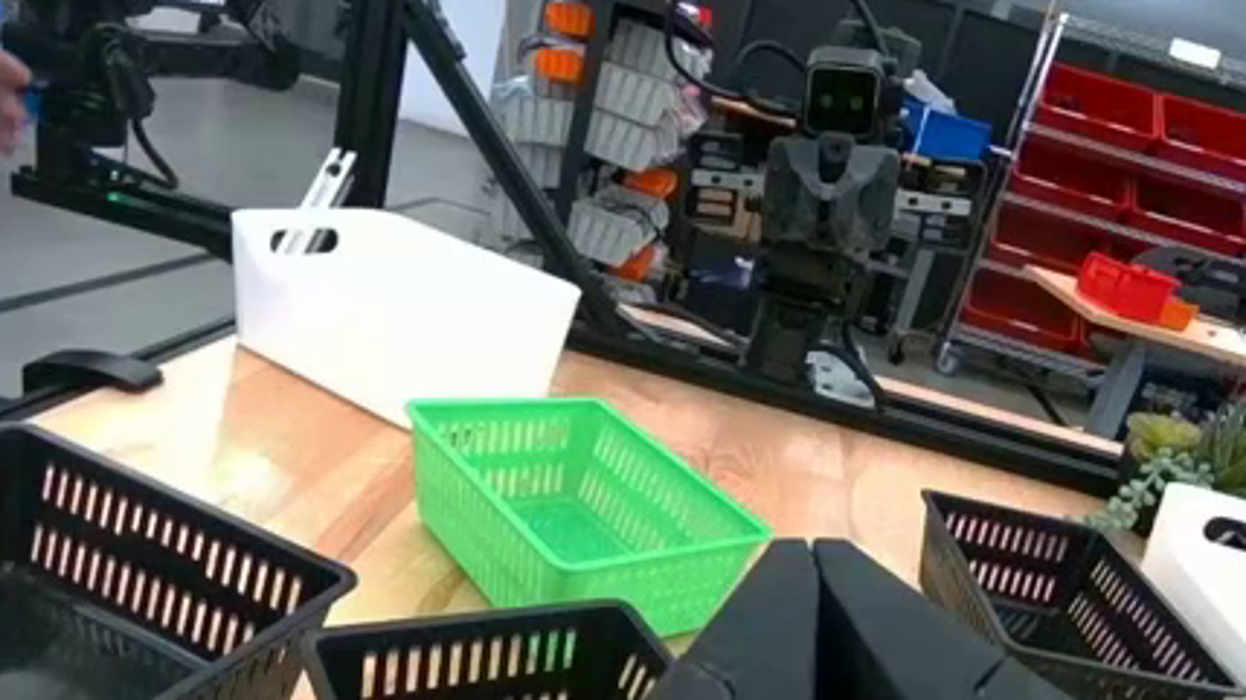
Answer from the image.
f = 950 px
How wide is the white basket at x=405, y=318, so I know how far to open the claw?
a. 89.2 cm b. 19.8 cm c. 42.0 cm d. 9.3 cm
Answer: b
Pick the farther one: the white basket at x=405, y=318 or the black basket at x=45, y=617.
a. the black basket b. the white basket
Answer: b
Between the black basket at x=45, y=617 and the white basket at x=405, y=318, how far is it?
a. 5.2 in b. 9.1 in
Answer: b
